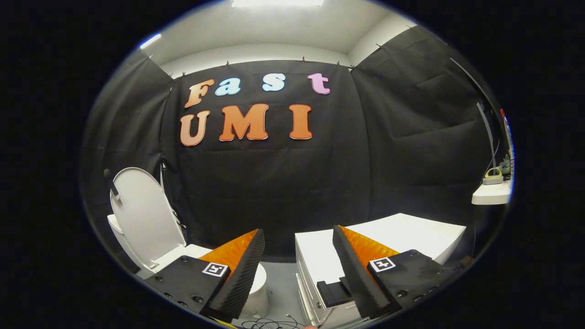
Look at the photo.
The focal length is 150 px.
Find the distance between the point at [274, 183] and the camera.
Approximately 1127 millimeters
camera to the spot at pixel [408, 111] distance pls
Approximately 794 millimeters
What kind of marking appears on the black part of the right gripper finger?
A black-and-white square marker
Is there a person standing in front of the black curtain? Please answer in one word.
No
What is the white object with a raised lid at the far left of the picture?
Toilet
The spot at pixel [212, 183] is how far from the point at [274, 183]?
Approximately 536 millimeters
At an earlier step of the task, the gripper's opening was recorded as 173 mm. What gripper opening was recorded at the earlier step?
The gripper opening was recorded as 173 mm.
